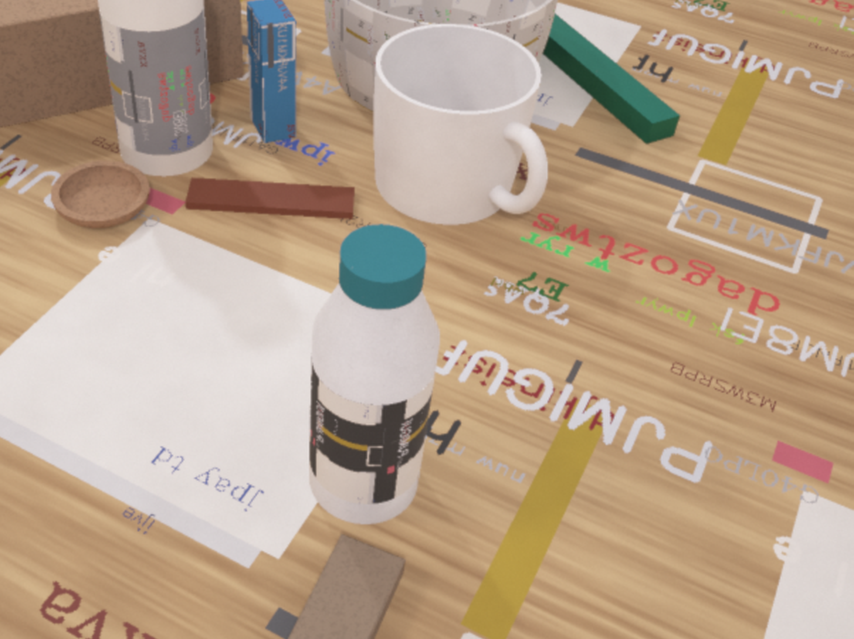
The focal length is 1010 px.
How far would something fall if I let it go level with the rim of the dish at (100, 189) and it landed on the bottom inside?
9 mm

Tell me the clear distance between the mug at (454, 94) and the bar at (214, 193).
14 mm

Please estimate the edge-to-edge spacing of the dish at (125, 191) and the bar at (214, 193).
20 mm

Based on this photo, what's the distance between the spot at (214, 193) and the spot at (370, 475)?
228 mm

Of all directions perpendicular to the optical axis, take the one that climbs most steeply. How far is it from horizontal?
44°

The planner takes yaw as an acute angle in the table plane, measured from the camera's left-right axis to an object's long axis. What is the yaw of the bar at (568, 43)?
60°

